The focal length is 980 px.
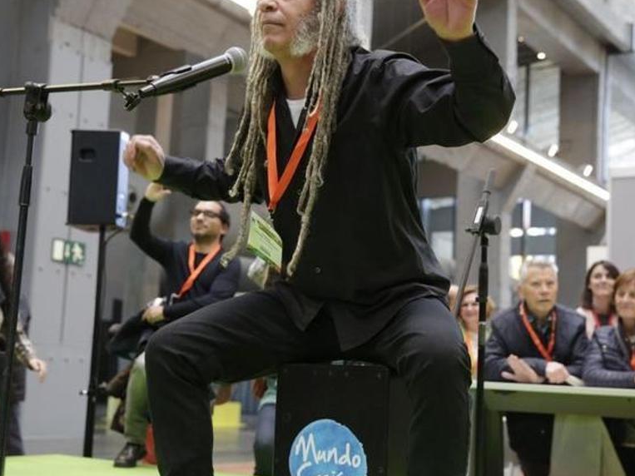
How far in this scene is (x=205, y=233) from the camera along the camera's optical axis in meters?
4.85

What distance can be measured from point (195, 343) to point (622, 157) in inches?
613

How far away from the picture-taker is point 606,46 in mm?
16854

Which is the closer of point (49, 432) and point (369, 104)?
point (369, 104)

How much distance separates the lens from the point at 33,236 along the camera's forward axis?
296 inches

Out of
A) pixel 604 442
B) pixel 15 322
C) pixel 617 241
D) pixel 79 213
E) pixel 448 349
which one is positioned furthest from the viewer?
pixel 617 241

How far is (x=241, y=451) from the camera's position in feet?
31.0

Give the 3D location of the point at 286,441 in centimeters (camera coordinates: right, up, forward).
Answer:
(-7, -49, 238)

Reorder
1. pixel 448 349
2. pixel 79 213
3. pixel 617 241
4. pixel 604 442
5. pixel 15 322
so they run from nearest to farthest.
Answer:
pixel 448 349
pixel 15 322
pixel 604 442
pixel 79 213
pixel 617 241

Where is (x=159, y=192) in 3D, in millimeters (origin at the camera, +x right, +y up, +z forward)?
(-572, 164, 3550)

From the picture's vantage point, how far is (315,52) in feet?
7.60

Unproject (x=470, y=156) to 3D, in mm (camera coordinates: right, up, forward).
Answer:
(2239, 1187, 14394)

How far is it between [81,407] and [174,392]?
6.10 m

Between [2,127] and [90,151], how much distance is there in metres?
3.45

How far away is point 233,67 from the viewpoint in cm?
246

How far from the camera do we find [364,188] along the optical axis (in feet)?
7.22

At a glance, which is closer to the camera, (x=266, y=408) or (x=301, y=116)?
(x=301, y=116)

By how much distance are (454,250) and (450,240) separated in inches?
132

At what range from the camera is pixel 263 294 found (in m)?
2.34

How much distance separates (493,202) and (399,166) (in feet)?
44.4

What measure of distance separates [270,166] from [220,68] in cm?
31

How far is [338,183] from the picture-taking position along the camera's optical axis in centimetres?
222

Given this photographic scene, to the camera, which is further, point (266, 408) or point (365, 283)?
point (266, 408)
